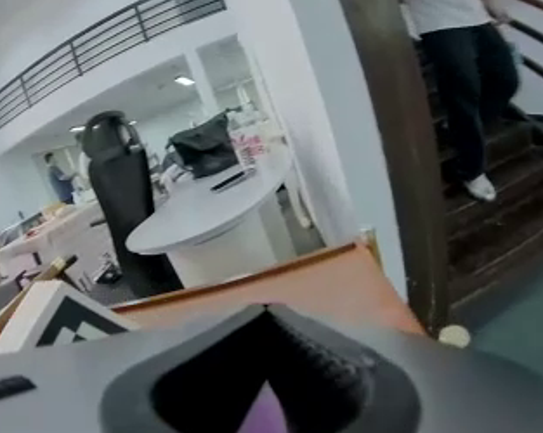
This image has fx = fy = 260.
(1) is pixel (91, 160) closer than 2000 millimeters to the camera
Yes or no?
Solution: yes
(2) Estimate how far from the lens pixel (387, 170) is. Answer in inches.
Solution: Roughly 22.0 inches from the viewpoint.
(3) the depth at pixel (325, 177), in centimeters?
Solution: It's about 79.3 centimeters away.
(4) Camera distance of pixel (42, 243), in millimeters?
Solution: Somewhere near 1381 millimeters.
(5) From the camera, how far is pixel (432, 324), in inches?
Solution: About 29.7 inches.
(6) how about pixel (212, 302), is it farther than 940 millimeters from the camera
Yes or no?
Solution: no
